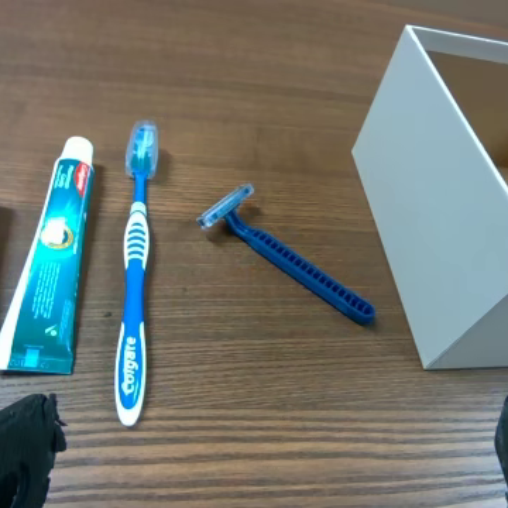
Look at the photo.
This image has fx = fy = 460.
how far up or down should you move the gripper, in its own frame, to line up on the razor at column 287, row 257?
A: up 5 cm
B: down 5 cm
B
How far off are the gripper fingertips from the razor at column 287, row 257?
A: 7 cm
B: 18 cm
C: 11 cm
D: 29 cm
B
